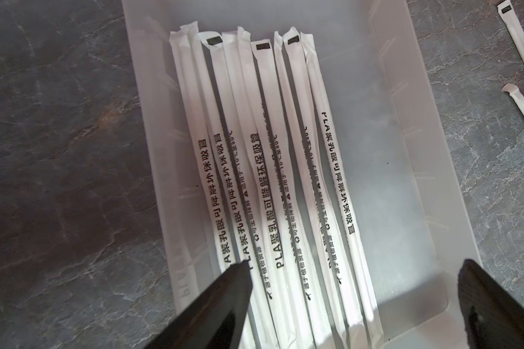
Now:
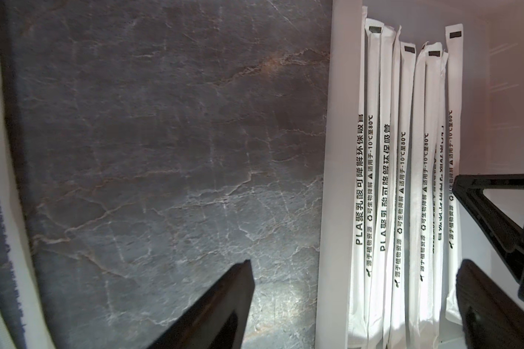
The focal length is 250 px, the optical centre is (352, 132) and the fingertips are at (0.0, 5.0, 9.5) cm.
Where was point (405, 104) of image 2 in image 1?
[271, 104]
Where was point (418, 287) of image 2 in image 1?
[337, 292]
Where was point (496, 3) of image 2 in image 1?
out of view
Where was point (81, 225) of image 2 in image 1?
out of view
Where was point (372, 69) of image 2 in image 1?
[221, 82]
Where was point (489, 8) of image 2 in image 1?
out of view
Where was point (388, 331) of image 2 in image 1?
out of view
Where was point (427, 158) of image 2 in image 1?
[312, 152]
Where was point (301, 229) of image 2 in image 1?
[185, 273]
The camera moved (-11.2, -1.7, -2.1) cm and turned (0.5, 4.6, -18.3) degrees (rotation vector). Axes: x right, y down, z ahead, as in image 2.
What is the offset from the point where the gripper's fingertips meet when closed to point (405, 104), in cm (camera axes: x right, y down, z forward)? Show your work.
Same point in image 1: (271, 104)
Lens distortion: small
Without the rotation = (271, 104) rotated by (-0.5, -4.6, 18.3) degrees = (262, 78)
Parallax in x = 262 − 405 = -143 px
Pixels from centre = 262 − 352 = -90 px
Depth = (focal length × move right − pixels from centre × move ahead) ÷ parallax = (250 × (-11.2) − (-90) × (-2.1)) ÷ (-143) = (-2800 − 189) ÷ (-143) = -2989 ÷ (-143) = 20.9 cm
Right of the camera = (x − centre x) × depth ÷ focal length = (405 − 352) × 20.9 ÷ 250 = 4.4 cm
Down from the camera = (y − centre y) × depth ÷ focal length = (104 − 132) × 20.9 ÷ 250 = -2.3 cm
Offset = (right, down, depth) − fingertips = (4.4, -2.3, 20.9) − (0.0, 5.0, 9.5) = (4.4, -7.3, 11.4) cm
Would closing now pinch that exact spot? no
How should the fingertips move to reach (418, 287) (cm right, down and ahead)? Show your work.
Same point in image 1: (337, 292)
Lens distortion: small
Without the rotation = (337, 292) rotated by (-0.5, -4.6, 18.3) degrees = (266, 281)
Parallax in x = 266 − 418 = -152 px
Pixels from centre = 266 − 352 = -86 px
Depth = (focal length × move right − pixels from centre × move ahead) ÷ parallax = (250 × (-11.2) − (-86) × (-2.1)) ÷ (-152) = (-2800 − 180.6) ÷ (-152) = -2980.6 ÷ (-152) = 19.6 cm
Right of the camera ≈ 5.2 cm
Down from the camera ≈ 11.5 cm
Offset = (right, down, depth) − fingertips = (5.2, 11.5, 19.6) − (0.0, 5.0, 9.5) = (5.2, 6.5, 10.1) cm
Would closing now pinch that exact spot? no
